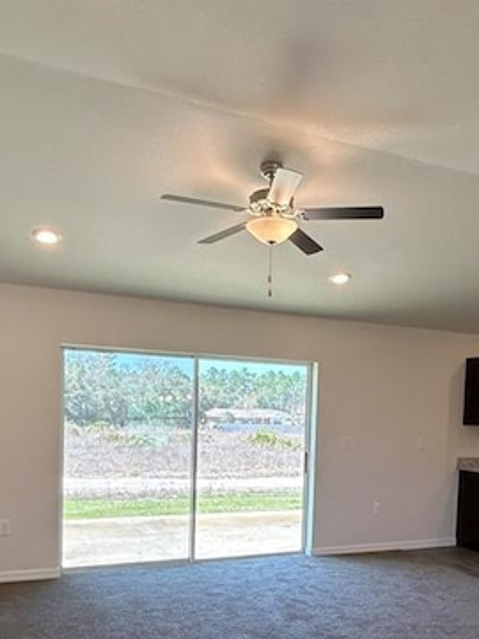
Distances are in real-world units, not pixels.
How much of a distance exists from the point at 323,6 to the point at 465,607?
13.3ft

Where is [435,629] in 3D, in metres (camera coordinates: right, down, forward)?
(1.35, 2.14, 3.88)

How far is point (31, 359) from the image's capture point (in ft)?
18.0

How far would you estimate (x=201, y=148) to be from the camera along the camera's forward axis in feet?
11.7

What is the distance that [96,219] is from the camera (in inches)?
172

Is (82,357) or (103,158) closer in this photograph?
(103,158)

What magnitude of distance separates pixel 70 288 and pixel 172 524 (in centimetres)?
231

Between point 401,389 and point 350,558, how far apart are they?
1.90 m

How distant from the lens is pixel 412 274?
17.4 ft

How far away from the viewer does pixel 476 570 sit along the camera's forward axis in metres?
5.49

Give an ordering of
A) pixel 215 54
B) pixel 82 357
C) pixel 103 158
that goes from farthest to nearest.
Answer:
pixel 82 357 > pixel 103 158 > pixel 215 54

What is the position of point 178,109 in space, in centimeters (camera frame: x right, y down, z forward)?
(-26, -93, 326)

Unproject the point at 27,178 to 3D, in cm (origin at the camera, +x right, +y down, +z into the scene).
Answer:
(-117, -73, 393)

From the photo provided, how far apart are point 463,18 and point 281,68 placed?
0.74 metres

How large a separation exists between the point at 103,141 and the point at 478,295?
3.77 meters

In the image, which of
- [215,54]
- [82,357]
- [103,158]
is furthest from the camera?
[82,357]

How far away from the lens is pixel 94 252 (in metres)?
4.89

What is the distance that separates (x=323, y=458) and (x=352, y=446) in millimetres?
355

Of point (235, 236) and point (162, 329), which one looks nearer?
point (235, 236)

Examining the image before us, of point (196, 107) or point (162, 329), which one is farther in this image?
point (162, 329)

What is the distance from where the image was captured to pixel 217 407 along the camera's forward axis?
19.9 ft

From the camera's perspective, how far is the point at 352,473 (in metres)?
6.35

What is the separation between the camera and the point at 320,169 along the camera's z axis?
12.3 ft
